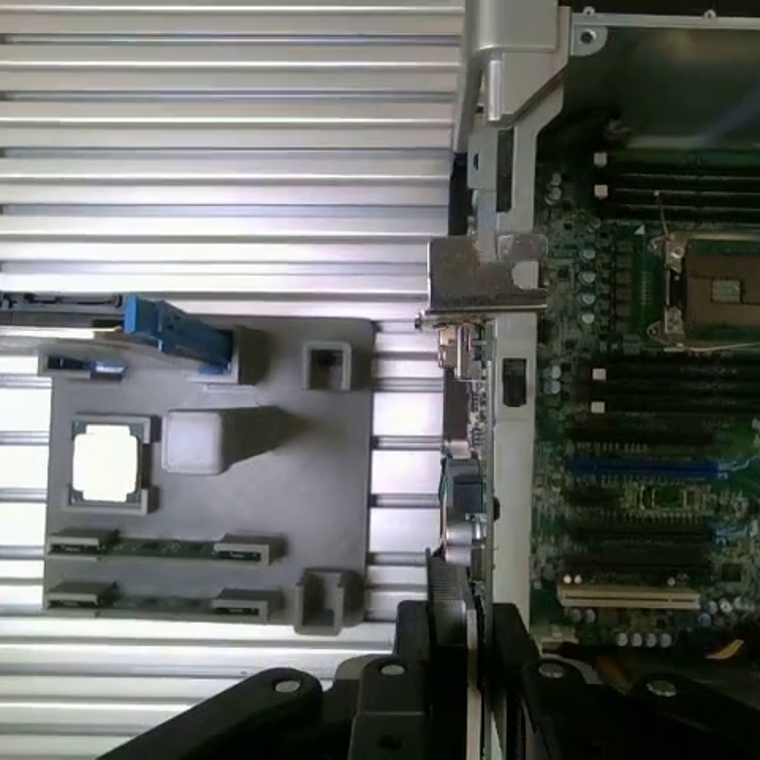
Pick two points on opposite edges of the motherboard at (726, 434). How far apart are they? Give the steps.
Actual span ~ 30.8 cm
Edges: (726, 154), (726, 629)
Span in pixels = 629 - 154 = 475 px
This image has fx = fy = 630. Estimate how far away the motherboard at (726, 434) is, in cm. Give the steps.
Depth = focal length * actual span / span in pixels = 630 * 30.8 / 475 = 40.9 cm
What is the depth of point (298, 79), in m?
0.428
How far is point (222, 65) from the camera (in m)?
0.430
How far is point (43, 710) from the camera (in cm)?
42.2
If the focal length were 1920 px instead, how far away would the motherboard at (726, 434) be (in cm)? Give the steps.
Depth = focal length * actual span / span in pixels = 1920 * 30.8 / 475 = 124.5 cm
